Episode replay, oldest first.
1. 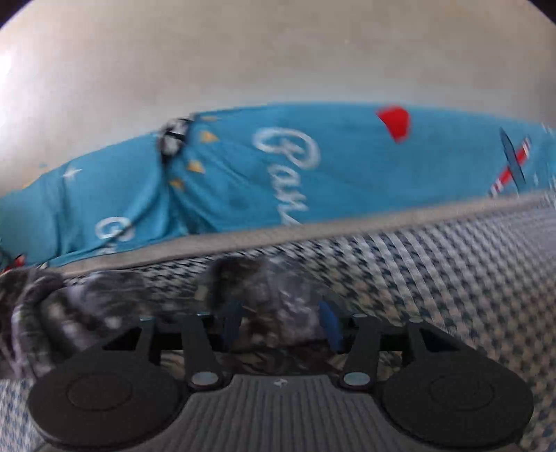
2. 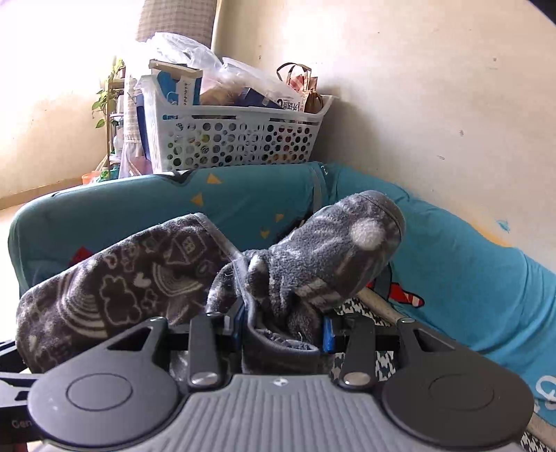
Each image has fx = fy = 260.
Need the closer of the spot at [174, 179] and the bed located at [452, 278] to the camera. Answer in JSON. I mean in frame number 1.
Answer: {"value": "bed located at [452, 278]"}
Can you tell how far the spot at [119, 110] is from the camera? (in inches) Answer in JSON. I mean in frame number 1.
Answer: {"value_in": 13.8}
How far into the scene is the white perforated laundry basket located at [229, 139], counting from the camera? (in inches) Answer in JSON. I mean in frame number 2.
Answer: {"value_in": 17.2}
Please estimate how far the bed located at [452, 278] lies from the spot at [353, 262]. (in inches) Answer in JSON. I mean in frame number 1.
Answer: {"value_in": 5.1}
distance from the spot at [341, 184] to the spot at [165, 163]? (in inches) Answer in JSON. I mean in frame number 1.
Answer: {"value_in": 9.5}
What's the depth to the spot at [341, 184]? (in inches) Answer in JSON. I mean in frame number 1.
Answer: {"value_in": 13.4}
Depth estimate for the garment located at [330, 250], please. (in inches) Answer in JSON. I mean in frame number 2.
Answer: {"value_in": 4.1}
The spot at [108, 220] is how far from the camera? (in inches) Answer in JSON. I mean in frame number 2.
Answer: {"value_in": 12.1}
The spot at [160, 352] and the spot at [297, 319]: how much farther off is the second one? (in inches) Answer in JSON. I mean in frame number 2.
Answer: {"value_in": 1.5}
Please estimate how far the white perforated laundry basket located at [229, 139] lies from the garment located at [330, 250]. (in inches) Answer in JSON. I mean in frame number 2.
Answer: {"value_in": 15.7}
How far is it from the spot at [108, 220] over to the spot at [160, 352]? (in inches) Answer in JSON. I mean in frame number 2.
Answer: {"value_in": 12.6}
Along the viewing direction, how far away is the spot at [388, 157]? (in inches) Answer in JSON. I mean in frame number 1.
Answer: {"value_in": 13.0}
